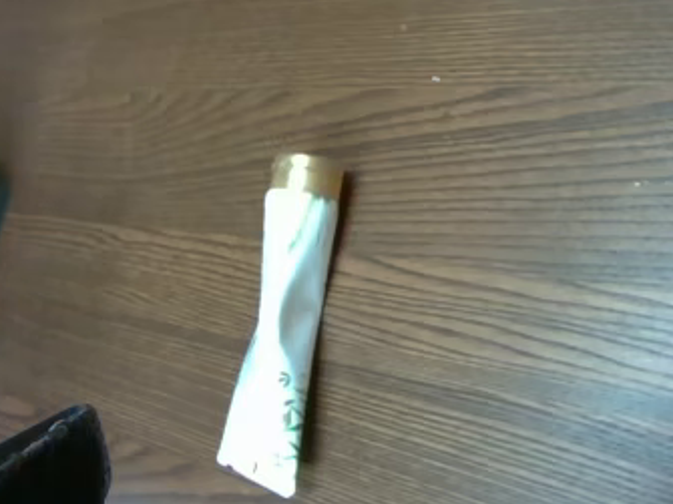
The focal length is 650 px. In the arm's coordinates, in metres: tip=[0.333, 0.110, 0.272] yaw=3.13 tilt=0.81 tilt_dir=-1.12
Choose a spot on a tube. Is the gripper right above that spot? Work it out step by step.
Tube: pixel (300, 205)
Where the gripper would land: (647, 404)
Offset right in the image ≈ -0.199 m
Offset up in the image ≈ 0.121 m
Image right, in the arm's axes = (cos(yaw), sin(yaw)) = (cos(3.13), sin(3.13)) = (-1.000, 0.012)
Image up, in the arm's axes = (-sin(yaw), cos(yaw)) = (-0.012, -1.000)
Move = offset right × image right + offset up × image up = -0.199 × (-1.000, 0.012) + 0.121 × (-0.012, -1.000) = (0.198, -0.123) m
New position = tip + move = (0.333, 0.110) + (0.198, -0.123) = (0.531, -0.013) m
Length of the move = √(0.198² + (-0.123)²) = 0.233 m
Lined up (within 0.02 m)? 0.233 ≥ 0.02, so no
